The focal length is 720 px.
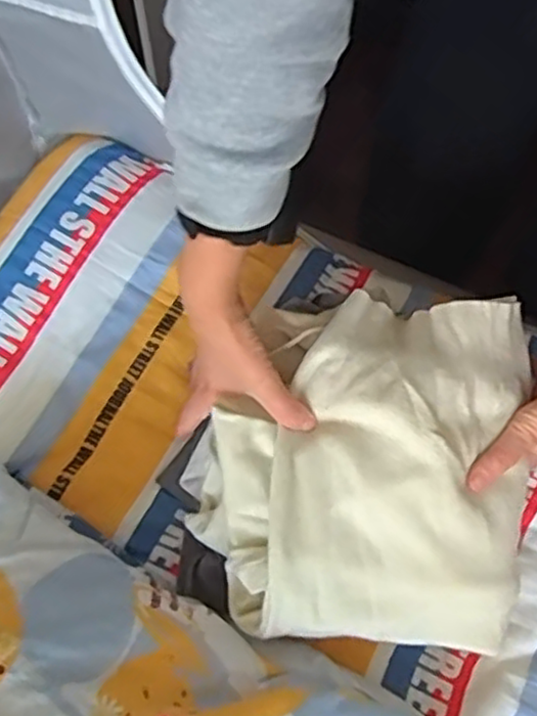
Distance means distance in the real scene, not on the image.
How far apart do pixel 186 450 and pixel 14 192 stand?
1.093 ft

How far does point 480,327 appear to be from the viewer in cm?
54.2

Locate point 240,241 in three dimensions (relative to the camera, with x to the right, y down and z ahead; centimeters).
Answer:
(-1.8, -7.6, 47.2)

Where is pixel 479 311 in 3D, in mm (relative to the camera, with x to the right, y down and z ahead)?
(161, -35, 546)

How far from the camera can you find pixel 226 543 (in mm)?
556

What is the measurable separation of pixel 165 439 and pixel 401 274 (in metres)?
0.30

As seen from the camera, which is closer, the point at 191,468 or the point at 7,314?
the point at 191,468

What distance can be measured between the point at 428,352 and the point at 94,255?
351 mm

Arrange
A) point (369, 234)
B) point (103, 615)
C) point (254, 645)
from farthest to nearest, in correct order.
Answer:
point (369, 234) > point (254, 645) > point (103, 615)

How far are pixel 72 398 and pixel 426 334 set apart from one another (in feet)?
1.11

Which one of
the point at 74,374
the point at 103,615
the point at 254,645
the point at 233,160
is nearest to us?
the point at 233,160

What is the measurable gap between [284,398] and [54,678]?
0.805 feet

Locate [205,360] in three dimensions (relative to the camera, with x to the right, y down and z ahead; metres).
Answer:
(-0.048, 0.002, 0.549)

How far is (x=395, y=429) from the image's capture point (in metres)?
0.52

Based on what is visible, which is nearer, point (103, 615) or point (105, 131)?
point (103, 615)

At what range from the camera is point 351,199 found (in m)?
0.94

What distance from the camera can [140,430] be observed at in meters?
0.68

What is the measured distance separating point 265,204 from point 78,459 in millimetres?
335

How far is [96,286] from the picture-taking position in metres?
0.71

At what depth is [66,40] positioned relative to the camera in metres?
0.66

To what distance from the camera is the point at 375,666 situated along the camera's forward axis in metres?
0.61

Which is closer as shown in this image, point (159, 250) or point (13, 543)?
point (13, 543)

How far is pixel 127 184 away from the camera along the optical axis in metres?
0.74
